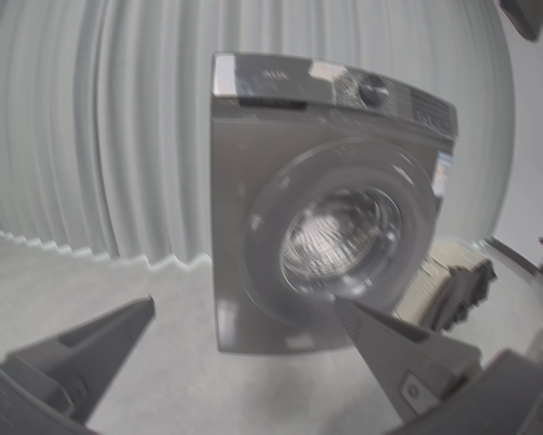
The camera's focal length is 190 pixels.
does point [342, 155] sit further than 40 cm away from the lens No.
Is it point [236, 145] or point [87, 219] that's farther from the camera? Point [87, 219].
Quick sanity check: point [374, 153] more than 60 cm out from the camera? No.
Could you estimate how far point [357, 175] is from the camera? Approximately 34.7 cm.
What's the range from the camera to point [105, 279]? Approximately 74.5 cm.
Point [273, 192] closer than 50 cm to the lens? Yes.
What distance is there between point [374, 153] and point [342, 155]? Approximately 6.7 cm.
